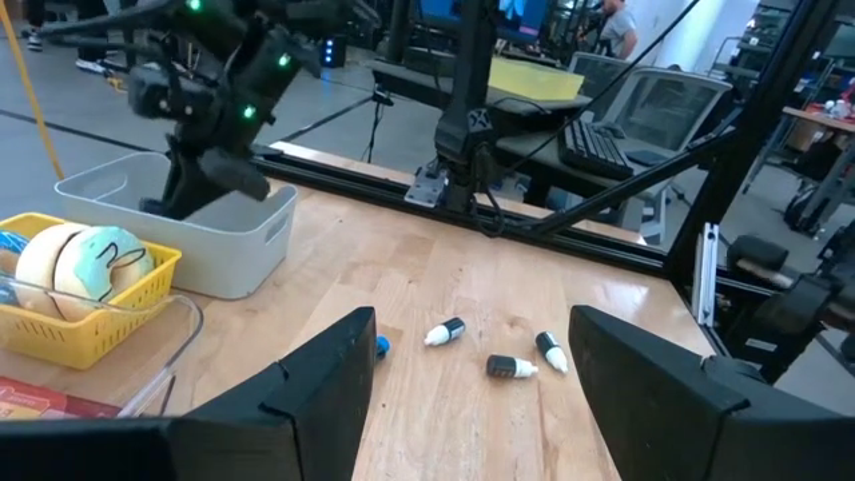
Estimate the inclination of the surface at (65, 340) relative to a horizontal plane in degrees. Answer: About 82°
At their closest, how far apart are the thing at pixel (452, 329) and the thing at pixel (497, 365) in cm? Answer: About 4.4 centimetres
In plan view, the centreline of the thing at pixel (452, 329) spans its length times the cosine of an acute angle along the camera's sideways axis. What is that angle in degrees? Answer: About 40°
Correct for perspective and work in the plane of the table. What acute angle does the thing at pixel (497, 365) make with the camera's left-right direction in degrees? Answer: About 5°
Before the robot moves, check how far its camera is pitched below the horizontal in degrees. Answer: About 28°
